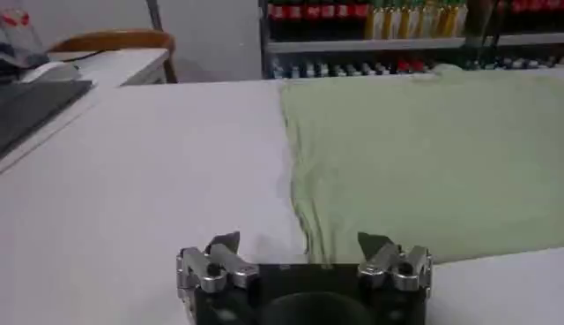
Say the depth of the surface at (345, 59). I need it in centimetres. 151 cm
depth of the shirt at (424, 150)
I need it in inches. 15 in
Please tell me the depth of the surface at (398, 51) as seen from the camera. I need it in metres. 1.46 m
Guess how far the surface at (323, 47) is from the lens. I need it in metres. 1.27 m
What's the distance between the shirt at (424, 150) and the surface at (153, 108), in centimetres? 45 cm
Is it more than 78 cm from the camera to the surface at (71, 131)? no
